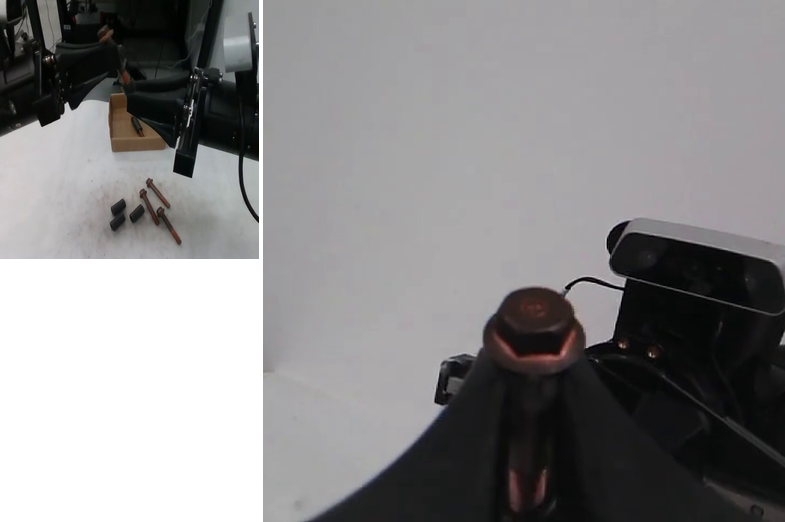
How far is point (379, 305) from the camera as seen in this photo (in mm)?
702

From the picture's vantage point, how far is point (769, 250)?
8.63 inches

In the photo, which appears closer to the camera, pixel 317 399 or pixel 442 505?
pixel 442 505

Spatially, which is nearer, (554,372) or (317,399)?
(554,372)

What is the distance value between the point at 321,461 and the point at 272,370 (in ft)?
0.60

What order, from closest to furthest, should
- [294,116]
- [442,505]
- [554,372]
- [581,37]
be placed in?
[442,505]
[554,372]
[581,37]
[294,116]

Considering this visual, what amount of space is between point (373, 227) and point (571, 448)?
63.0 cm

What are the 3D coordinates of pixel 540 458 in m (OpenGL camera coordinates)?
(0.003, -0.038, -0.105)

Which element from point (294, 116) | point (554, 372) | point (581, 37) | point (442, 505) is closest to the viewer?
point (442, 505)

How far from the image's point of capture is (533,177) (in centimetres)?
61.8

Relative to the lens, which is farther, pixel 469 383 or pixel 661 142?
pixel 661 142

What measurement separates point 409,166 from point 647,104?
28.8cm

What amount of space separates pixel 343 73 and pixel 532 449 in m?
0.64

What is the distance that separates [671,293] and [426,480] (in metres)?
0.19

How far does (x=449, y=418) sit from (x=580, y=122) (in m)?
0.54

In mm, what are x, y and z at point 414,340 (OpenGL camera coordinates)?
(-142, -104, -703)

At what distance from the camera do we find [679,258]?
0.23 m

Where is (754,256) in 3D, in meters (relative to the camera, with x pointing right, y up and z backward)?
(0.091, 0.002, -0.216)

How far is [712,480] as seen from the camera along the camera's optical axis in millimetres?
196

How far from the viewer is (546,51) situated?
57.8cm

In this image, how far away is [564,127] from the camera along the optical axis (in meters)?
0.60

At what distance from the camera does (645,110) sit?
0.57m

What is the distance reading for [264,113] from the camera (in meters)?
0.67
